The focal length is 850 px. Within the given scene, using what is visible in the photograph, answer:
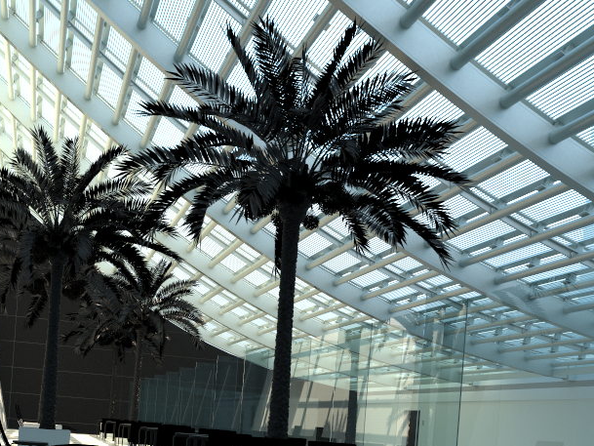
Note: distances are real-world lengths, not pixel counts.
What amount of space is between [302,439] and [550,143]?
5.95m

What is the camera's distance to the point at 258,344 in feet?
131

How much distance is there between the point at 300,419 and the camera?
48.5 ft

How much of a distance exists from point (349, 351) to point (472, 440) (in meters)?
3.40

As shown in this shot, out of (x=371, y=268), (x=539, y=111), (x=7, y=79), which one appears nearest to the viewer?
(x=539, y=111)

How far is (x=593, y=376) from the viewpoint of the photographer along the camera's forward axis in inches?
292

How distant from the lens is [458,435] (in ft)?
31.0

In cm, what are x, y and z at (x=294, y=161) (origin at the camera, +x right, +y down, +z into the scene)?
(-5, -78, 1177)

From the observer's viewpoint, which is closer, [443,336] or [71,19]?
[443,336]

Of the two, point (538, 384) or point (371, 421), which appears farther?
point (371, 421)

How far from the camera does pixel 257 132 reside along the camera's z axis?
503 inches

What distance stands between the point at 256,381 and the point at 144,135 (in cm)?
876

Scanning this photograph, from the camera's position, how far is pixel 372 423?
39.0 ft

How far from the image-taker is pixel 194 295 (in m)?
36.5

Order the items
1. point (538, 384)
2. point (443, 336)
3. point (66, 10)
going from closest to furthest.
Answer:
1. point (538, 384)
2. point (443, 336)
3. point (66, 10)

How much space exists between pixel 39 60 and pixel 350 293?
35.1 feet

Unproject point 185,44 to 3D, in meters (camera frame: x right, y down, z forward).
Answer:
(-2.22, -3.43, 18.07)

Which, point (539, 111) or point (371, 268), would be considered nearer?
point (539, 111)

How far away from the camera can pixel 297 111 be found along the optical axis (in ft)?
38.7

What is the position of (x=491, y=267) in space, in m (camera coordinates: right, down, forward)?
(4.52, 1.06, 20.42)

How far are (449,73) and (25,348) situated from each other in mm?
31662

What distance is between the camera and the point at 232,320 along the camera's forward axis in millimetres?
36731

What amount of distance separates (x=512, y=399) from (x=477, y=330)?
1.13 meters
